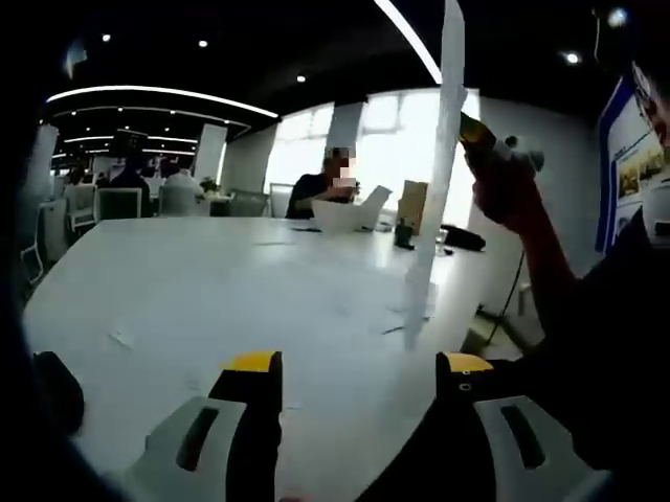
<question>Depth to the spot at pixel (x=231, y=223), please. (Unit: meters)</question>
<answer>Approximately 0.859 meters</answer>
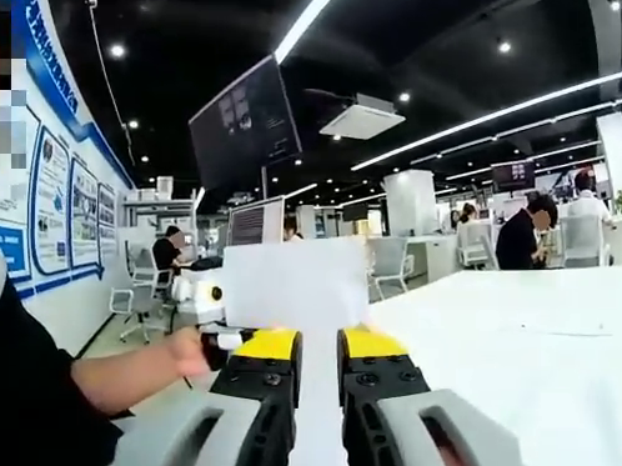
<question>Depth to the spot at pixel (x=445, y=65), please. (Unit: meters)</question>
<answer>Approximately 2.417 meters</answer>
